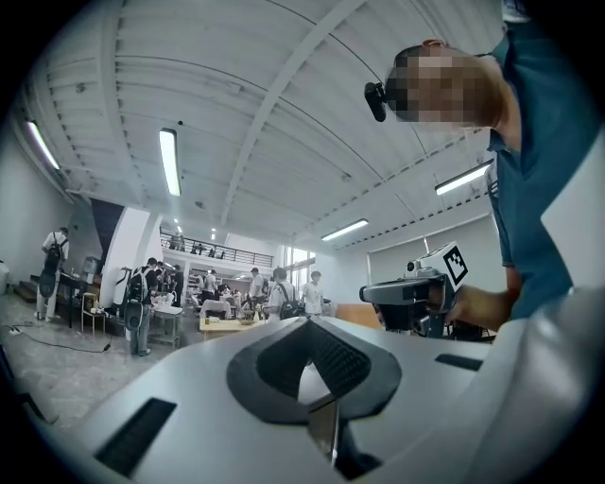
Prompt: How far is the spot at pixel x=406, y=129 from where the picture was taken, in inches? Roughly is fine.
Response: About 44 in from the camera.

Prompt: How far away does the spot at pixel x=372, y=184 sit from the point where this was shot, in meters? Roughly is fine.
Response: 2.04 m, roughly.

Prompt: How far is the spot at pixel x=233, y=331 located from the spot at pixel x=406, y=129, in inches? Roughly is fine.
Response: It comes to 130 in.

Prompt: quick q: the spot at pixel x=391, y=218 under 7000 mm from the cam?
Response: Yes

